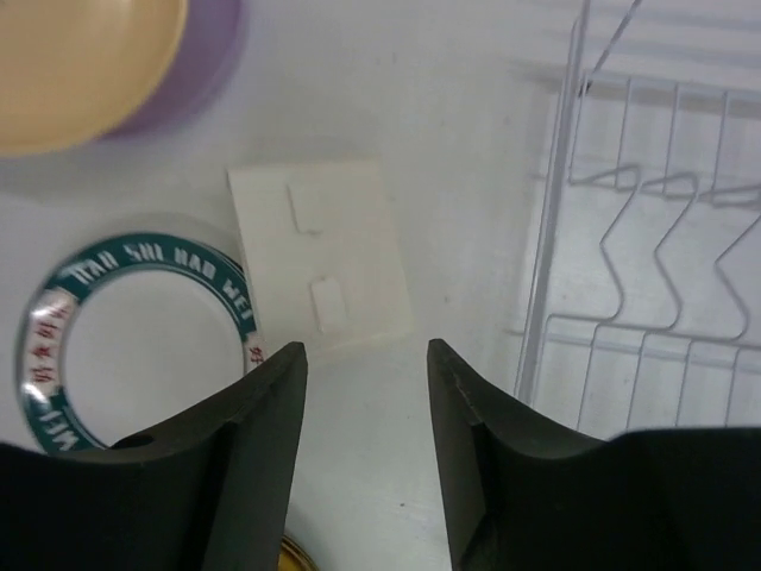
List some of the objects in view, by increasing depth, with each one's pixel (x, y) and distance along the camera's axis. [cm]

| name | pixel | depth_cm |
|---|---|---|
| white square plastic plate | [320, 249] | 27.8 |
| white wire dish rack | [645, 303] | 32.1 |
| white plate with green rim | [130, 332] | 32.7 |
| purple bowl | [209, 51] | 34.2 |

